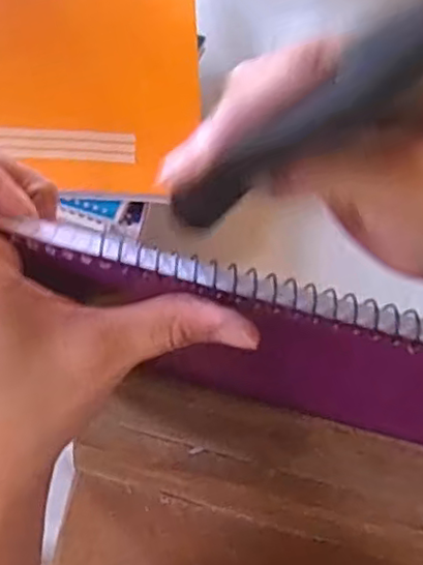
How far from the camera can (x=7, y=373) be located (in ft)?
0.720

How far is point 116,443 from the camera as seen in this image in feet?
1.120

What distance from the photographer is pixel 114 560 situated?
0.355 metres

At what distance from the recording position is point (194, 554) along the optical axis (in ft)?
1.186

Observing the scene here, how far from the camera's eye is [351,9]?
2.047ft

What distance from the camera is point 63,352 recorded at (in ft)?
0.727

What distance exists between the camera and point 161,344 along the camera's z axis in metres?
0.224

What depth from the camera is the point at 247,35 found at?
0.616m
